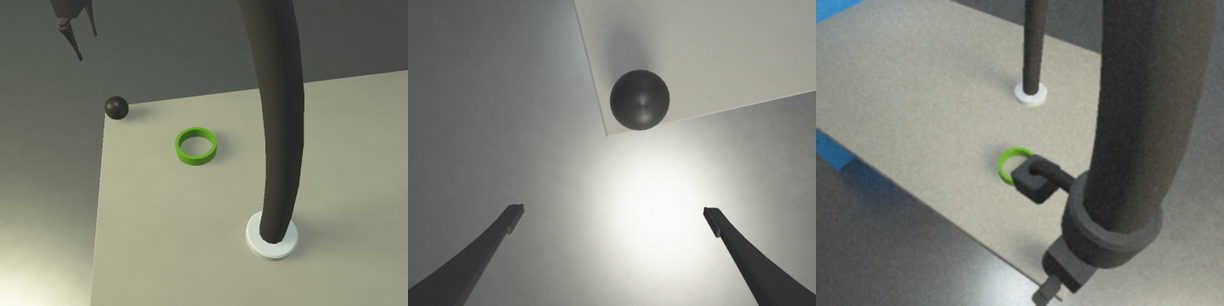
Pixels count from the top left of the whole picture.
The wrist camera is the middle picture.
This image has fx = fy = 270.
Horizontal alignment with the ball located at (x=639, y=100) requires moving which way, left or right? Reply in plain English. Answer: With the gripper as reference, the ball located at (x=639, y=100) sits to the right.
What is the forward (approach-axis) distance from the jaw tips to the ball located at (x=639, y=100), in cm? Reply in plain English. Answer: Measured along the approach axis, the fingertips are short of the ball located at (x=639, y=100) by 11.9 cm.
